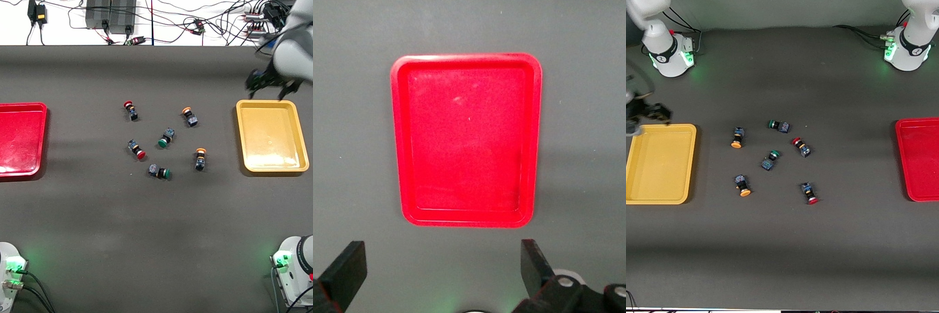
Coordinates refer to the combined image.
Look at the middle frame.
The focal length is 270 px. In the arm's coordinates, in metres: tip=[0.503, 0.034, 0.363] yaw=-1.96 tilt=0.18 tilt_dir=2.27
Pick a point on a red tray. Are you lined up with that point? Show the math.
Red tray: pixel (466, 140)
Spot straight below the gripper: (471, 141)
Gap right in the image ≈ -0.012 m
Gap up in the image ≈ 0.002 m
Image right, in the arm's axes = (cos(yaw), sin(yaw)) = (cos(-1.96), sin(-1.96)) = (-0.379, -0.925)
Image up, in the arm's axes = (-sin(yaw), cos(yaw)) = (0.925, -0.379)
Move = gap right × image right + gap up × image up = -0.012 × (-0.379, -0.925) + 0.002 × (0.925, -0.379) = (0.006, 0.010) m
Goal = tip + move = (0.503, 0.034) + (0.006, 0.010) = (0.509, 0.044) m
Length of the move = √(0.006² + 0.010²) = 0.012 m
Lined up (within 0.02 m)? 0.012 < 0.02, so yes
